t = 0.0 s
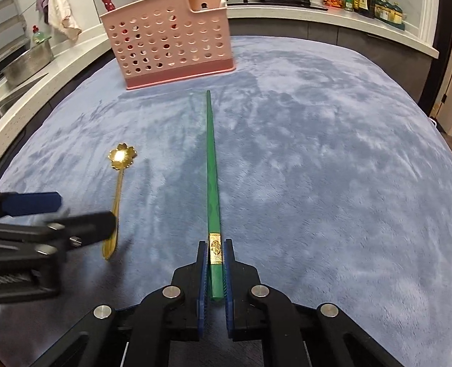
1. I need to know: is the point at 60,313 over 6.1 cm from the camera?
Yes.
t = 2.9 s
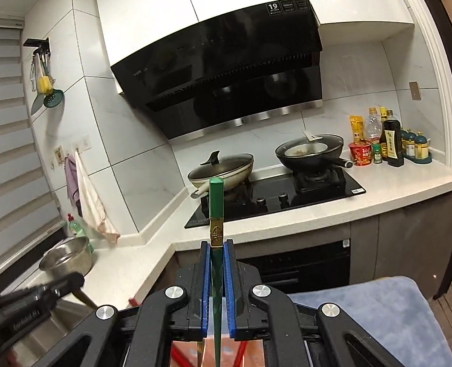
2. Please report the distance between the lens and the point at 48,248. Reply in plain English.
Looks like 82.4 cm.
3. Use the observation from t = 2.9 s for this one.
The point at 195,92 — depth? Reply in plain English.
100.5 cm or so.
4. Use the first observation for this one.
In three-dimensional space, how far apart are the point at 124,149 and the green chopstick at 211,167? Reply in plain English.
They're about 9.4 cm apart.
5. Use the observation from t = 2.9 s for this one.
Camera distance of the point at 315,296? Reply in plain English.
Maybe 44.5 cm.
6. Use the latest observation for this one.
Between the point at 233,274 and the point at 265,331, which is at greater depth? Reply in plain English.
Probably the point at 233,274.
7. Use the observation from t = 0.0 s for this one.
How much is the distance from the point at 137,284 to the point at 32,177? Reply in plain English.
Close to 22.4 cm.
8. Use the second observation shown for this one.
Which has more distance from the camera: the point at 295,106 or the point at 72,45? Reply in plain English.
My answer is the point at 295,106.
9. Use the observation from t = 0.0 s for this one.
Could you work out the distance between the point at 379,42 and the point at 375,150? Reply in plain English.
Roughly 82.5 cm in a straight line.
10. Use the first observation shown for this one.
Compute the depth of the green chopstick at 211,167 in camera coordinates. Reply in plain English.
About 17.5 cm from the camera.
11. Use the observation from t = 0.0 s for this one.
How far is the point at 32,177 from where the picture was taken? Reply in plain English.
About 21.0 cm.
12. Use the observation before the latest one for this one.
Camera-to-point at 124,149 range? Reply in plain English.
Around 20.1 cm.
